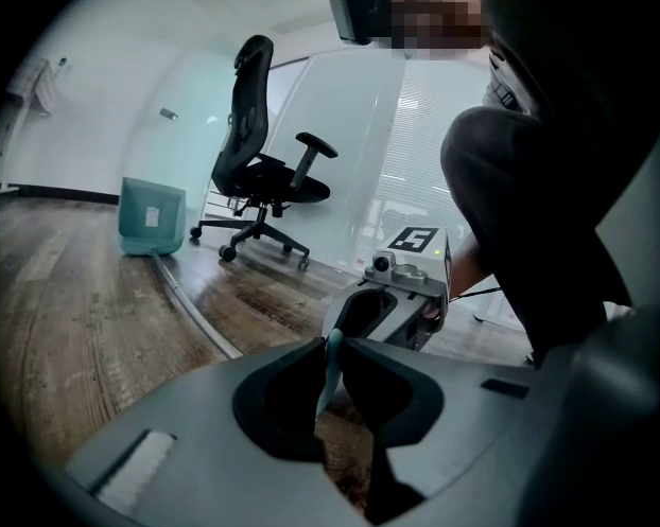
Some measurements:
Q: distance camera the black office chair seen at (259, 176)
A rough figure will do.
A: 62 cm
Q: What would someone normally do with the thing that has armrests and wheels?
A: It is normally used for sitting on, such as while working at a desk.
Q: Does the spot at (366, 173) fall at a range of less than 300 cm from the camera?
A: Yes
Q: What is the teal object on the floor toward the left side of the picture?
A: A long-handled dustpan
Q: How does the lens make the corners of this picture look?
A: The corners are dark and the view is curved, like a fisheye lens.
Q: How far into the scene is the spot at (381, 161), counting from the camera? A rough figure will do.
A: 100 cm
